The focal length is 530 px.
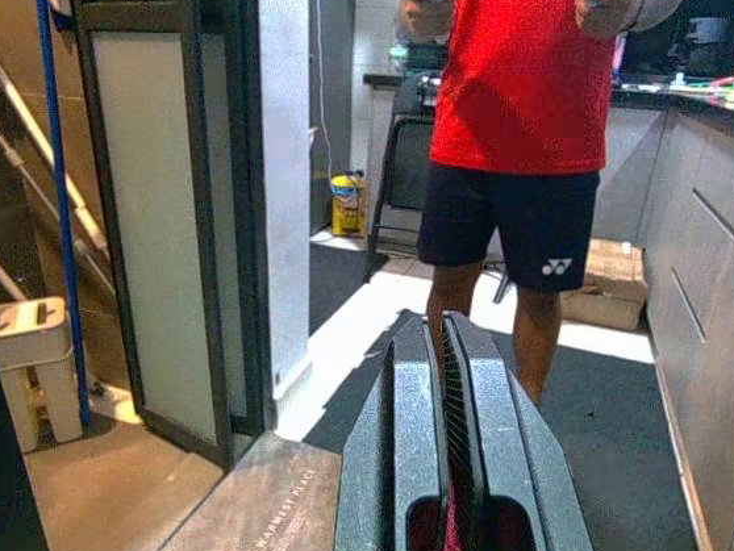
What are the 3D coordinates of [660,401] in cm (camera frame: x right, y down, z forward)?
(80.2, 34.3, 145.0)

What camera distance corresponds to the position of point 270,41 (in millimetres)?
1012

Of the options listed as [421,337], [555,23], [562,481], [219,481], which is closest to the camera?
[562,481]

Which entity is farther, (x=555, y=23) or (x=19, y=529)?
(x=555, y=23)

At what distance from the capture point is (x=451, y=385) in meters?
0.092

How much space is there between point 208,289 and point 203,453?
1.397ft

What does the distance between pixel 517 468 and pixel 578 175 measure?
101.0 centimetres

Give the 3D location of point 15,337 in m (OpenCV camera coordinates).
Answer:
(-0.747, 0.130, 1.143)

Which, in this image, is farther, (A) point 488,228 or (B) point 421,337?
(A) point 488,228

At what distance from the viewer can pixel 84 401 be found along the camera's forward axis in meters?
1.317

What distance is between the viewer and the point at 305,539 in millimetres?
1040

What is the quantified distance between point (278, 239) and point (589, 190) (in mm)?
650

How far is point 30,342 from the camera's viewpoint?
1163 millimetres

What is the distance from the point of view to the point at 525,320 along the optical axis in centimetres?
117.8

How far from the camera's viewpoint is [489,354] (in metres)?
0.091

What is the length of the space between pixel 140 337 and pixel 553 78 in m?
1.002

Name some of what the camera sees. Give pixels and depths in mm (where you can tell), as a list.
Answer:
- frosted sliding door [145,199]
- mop handle [58,186]: 1145 mm

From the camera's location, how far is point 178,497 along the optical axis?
44.57 inches
